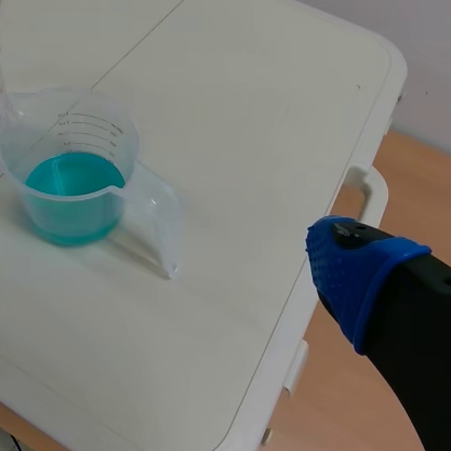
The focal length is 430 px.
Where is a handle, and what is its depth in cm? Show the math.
Pixel: (369, 182)
Edge pixels: (359, 167), (380, 223)
Apparent size = √((380 - 359)² + (223 - 167)²) = 60 px
Physical size ≈ 5.7 cm
Distance from the camera = focal length · physical size / apparent size = 430 · 5.7 / 60 = 40.9 cm
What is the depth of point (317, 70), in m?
0.477
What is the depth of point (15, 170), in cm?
30.5
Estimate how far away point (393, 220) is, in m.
0.648
